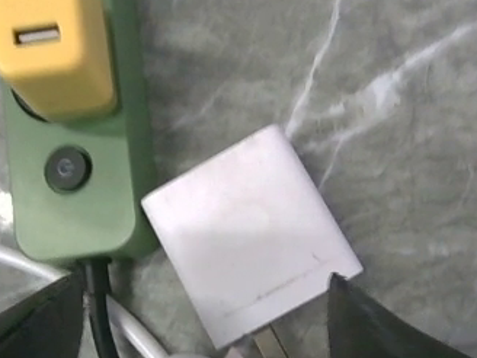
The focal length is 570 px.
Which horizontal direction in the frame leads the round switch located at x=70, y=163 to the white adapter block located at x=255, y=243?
right
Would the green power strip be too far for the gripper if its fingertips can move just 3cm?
Yes.
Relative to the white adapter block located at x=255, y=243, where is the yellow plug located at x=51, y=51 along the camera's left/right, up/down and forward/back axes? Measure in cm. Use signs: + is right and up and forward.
-5.6, 5.2, -3.1
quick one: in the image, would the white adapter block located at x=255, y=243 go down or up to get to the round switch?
up
